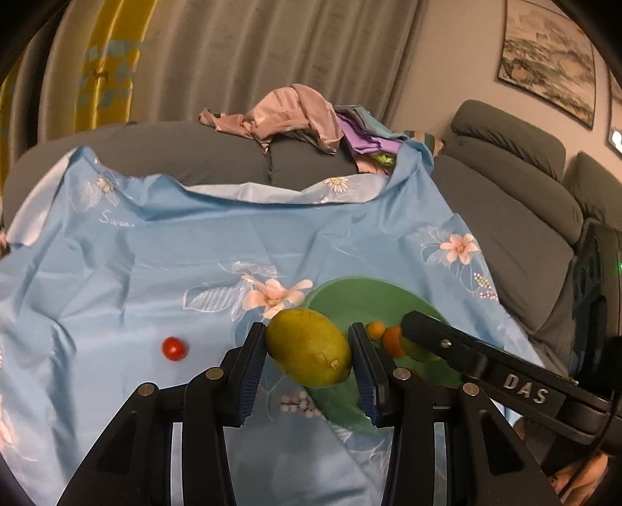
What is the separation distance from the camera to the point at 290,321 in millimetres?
105

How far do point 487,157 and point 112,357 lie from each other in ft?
3.870

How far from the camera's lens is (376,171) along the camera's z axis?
0.684 m

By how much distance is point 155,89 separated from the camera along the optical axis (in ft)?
1.825

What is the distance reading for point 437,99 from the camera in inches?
37.54

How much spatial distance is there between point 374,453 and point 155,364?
0.255 meters

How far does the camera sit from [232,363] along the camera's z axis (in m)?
0.083

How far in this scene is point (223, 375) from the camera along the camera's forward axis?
0.073 m

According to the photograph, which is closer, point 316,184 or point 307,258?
point 307,258

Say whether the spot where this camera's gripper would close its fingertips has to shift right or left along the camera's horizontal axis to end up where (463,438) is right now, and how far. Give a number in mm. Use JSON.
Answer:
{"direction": "right", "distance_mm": 44}

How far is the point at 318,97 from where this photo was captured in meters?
0.508

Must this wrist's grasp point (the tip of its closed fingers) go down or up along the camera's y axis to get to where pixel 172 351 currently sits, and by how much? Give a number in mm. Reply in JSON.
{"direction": "down", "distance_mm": 57}

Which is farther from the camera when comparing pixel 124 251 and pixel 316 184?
pixel 316 184

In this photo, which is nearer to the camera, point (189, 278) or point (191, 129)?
point (189, 278)

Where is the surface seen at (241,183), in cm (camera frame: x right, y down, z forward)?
(-16.0, -19.8, 52.6)

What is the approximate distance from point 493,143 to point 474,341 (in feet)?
3.393

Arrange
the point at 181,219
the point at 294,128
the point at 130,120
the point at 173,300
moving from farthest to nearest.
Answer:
the point at 130,120, the point at 294,128, the point at 181,219, the point at 173,300

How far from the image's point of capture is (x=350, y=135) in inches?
23.65

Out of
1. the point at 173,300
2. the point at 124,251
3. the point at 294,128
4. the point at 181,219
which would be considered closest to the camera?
the point at 173,300

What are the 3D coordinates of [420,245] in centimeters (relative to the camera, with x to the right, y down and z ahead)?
(30.8, -6.0, 61.6)

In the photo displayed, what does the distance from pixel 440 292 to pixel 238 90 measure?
0.990 metres

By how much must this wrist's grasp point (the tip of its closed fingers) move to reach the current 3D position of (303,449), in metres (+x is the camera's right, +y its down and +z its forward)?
(-0.006, 0.137, 0.048)

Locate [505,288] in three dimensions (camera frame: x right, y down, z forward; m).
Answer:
(0.580, 0.064, 0.532)

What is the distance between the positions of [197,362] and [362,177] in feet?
1.916

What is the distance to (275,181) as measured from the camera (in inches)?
22.63

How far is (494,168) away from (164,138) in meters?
1.068

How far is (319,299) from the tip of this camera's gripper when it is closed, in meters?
0.141
